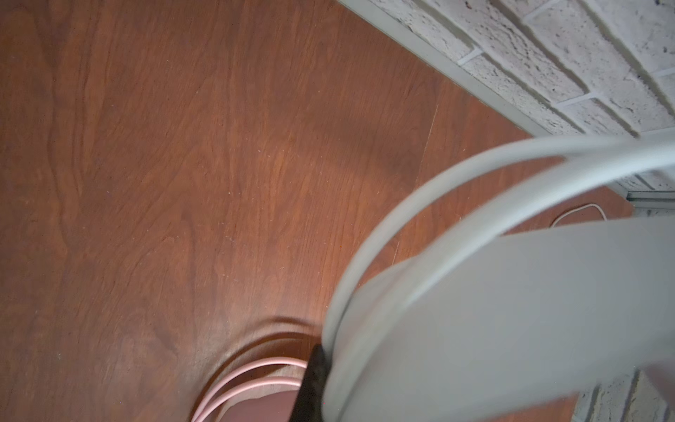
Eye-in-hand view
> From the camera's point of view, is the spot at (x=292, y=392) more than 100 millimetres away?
yes
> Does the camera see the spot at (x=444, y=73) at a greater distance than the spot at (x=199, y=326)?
yes
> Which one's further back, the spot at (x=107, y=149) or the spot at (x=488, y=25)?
the spot at (x=488, y=25)
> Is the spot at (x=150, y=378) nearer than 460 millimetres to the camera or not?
yes
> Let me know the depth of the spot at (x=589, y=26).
253 millimetres
